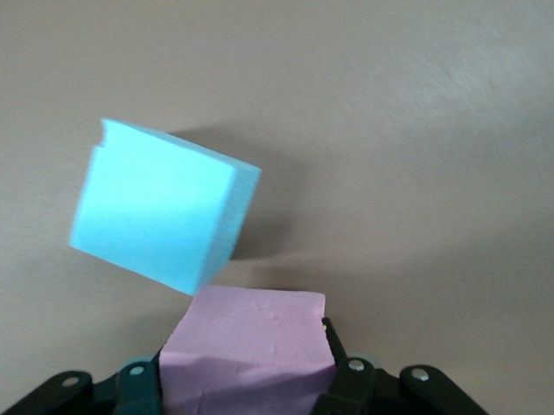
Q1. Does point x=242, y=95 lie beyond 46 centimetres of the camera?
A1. No.

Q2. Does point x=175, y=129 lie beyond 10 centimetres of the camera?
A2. Yes.

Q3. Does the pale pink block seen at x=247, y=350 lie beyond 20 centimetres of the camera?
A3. No.

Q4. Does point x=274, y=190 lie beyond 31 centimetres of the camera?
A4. No.

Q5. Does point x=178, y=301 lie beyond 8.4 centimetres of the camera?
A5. Yes.

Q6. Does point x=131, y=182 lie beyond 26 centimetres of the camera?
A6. No.

